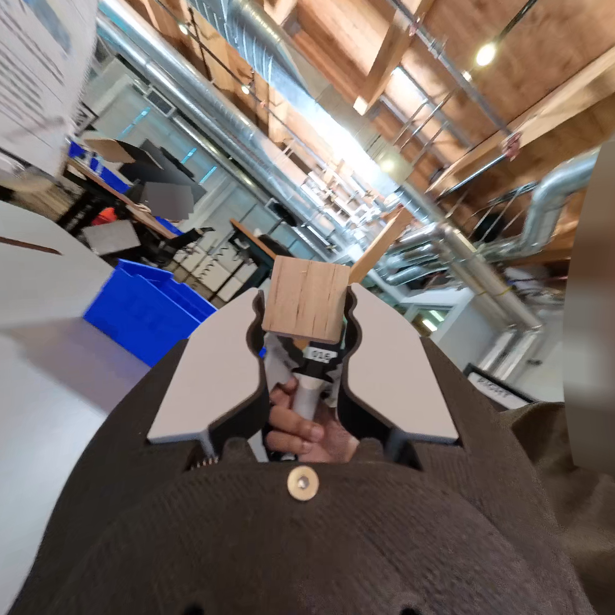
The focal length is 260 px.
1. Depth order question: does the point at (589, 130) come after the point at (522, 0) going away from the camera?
yes
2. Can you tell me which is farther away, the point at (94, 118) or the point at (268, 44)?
the point at (94, 118)
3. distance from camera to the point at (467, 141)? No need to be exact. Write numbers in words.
two hundred sixty-three centimetres
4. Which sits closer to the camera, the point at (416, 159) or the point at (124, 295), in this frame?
the point at (124, 295)
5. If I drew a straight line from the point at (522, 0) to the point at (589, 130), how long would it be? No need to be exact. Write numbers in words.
one hundred five centimetres
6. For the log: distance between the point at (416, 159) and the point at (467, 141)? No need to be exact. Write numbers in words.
fifty-two centimetres
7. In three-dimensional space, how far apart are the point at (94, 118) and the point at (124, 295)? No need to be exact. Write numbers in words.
three hundred sixty-two centimetres
